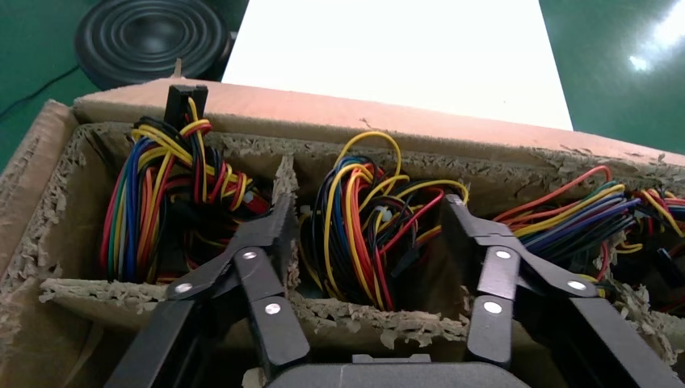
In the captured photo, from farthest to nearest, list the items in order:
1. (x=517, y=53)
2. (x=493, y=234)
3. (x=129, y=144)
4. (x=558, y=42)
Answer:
(x=558, y=42)
(x=517, y=53)
(x=129, y=144)
(x=493, y=234)

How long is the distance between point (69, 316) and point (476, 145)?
0.681ft

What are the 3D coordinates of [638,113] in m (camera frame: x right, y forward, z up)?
(1.326, 1.575, 0.381)

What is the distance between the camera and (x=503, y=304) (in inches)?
3.51

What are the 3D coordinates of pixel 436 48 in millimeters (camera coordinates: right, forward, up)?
(166, 634, 271)

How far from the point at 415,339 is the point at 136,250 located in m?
0.13

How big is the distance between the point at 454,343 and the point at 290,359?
109mm

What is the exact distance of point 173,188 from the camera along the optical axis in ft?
0.54

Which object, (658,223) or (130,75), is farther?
(130,75)

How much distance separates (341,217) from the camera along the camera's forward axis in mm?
157

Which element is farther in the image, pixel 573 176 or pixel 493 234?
pixel 573 176

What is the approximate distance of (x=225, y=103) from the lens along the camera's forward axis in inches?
6.98

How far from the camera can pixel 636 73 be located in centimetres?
169.3

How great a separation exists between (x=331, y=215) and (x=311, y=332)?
0.05m

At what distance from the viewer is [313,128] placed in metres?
0.18

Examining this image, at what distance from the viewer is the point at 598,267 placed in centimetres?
19.5

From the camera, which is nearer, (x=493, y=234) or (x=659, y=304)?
(x=493, y=234)

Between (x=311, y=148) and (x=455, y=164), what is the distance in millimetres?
79

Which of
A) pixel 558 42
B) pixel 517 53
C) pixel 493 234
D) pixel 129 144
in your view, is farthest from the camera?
pixel 558 42

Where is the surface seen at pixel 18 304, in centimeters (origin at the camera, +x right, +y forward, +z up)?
(-11.9, 12.7, -3.9)

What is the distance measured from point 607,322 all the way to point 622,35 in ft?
7.78

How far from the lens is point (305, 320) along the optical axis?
0.487 ft

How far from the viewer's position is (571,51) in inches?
66.70
